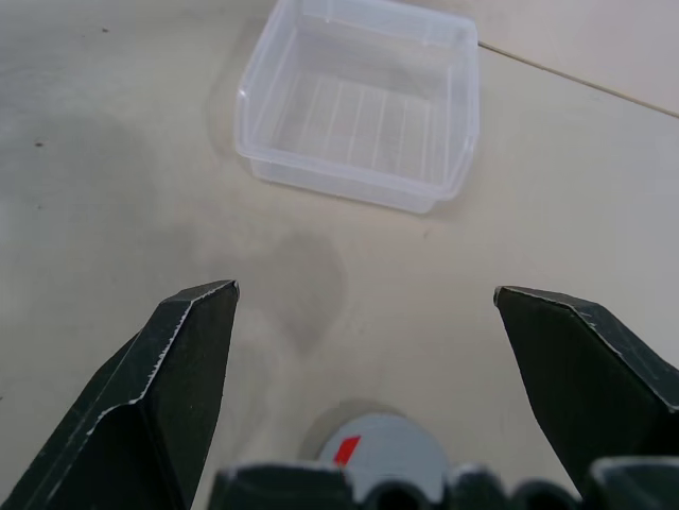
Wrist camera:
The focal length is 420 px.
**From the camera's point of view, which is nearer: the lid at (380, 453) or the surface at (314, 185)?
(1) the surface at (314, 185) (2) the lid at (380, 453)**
2

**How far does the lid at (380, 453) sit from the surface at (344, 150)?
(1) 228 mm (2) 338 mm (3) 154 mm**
3

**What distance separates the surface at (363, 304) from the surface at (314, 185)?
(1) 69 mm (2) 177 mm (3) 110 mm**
1

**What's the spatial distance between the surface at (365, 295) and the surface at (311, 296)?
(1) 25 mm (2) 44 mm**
1

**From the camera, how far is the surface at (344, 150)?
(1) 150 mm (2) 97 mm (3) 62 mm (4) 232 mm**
4

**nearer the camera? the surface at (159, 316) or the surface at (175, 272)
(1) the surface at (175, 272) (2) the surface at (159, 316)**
2

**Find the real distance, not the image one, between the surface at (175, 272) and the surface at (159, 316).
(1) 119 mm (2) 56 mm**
1

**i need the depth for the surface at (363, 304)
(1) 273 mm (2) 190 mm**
2

